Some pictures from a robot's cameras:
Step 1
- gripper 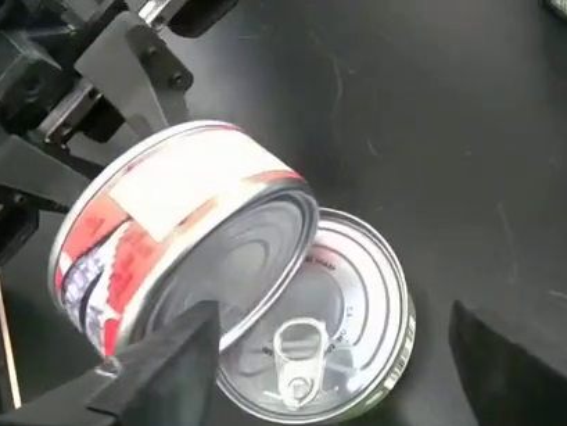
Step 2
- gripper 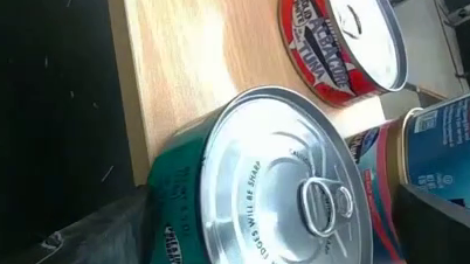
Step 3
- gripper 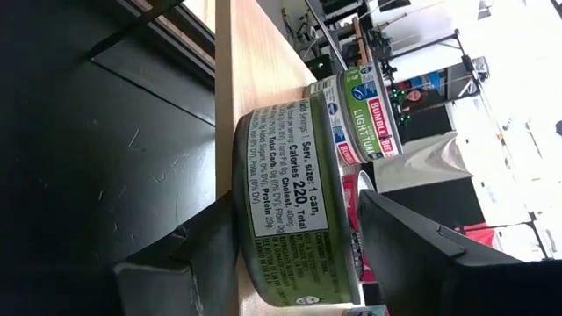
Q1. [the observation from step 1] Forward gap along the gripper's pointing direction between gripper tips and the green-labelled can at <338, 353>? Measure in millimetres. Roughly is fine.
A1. For the fingertips to be even with the green-labelled can at <338, 353>, the arm must advance 42mm.

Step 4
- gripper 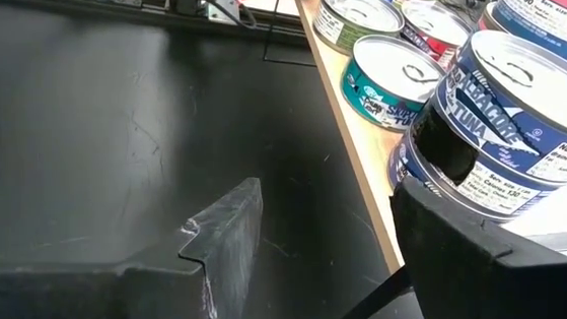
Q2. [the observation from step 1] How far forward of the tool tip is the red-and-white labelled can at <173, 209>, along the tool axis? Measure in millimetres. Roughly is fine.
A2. The along-axis distance from the fingertips to the red-and-white labelled can at <173, 209> works out to 10mm.

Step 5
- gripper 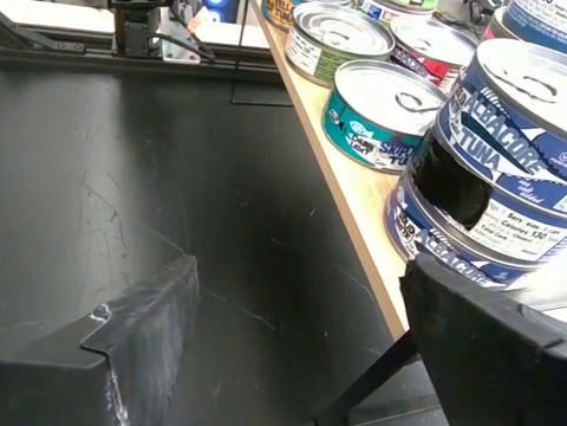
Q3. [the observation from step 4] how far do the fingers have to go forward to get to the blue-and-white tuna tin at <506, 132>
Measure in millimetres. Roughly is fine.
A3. For the fingertips to be even with the blue-and-white tuna tin at <506, 132>, the arm must advance 42mm.

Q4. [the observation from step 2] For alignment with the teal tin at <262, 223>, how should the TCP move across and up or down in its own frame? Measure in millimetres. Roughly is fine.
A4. Lining the jaws up with the teal tin at <262, 223> requires a translation of 7mm to the left and 8mm down.

